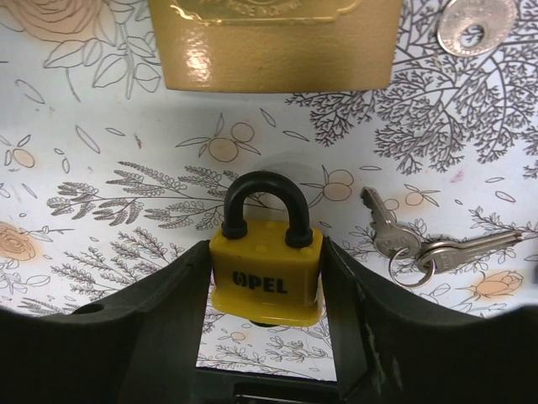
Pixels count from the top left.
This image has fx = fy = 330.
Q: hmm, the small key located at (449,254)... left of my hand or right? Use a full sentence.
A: For alignment with the small key located at (449,254), the direction of travel is right.
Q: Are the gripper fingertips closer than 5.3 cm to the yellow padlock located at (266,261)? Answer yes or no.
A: Yes.
